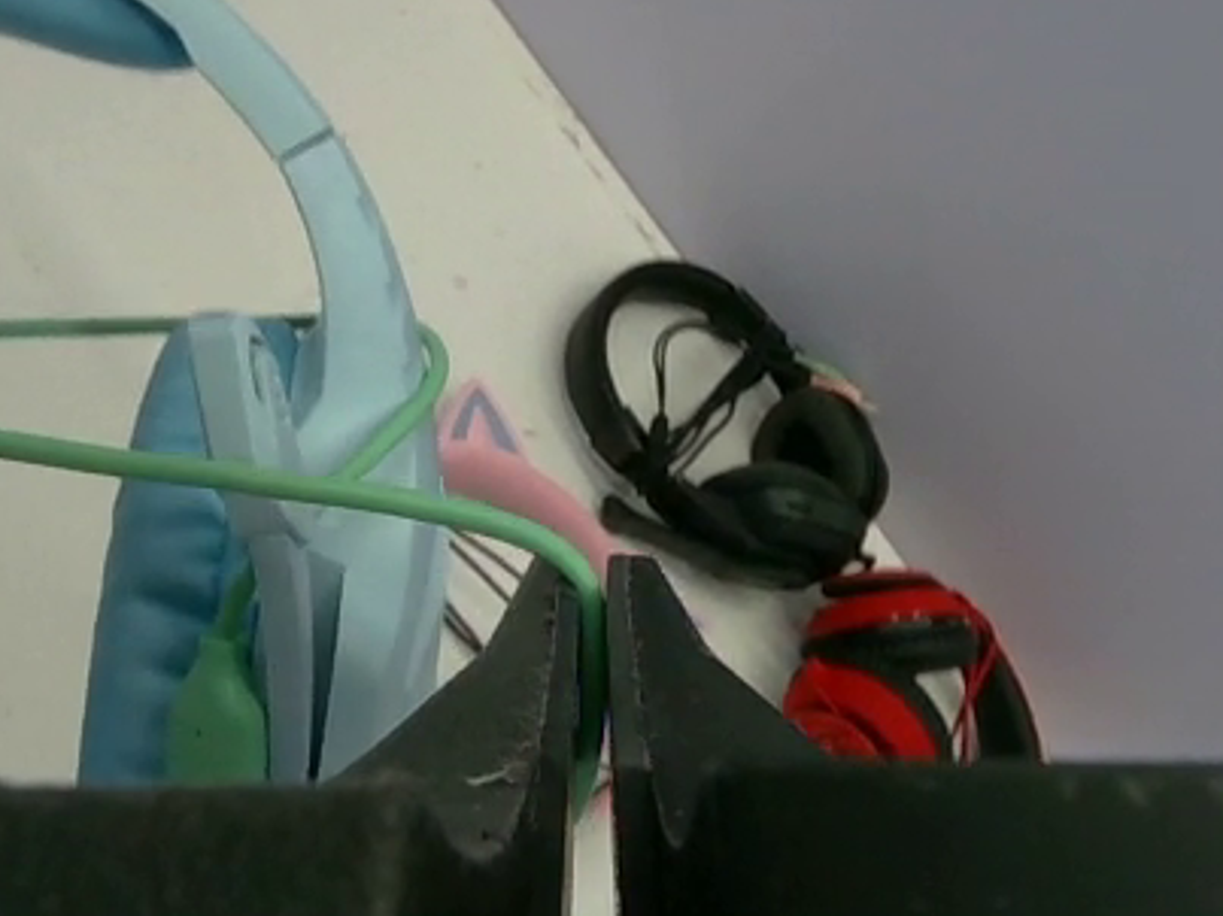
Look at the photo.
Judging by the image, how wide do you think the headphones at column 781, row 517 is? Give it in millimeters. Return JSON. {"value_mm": 189}
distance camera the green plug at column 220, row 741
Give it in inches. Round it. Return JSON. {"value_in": 7}
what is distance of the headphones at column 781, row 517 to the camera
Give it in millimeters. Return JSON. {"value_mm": 602}
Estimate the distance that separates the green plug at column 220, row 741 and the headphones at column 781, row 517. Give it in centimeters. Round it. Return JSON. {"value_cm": 45}
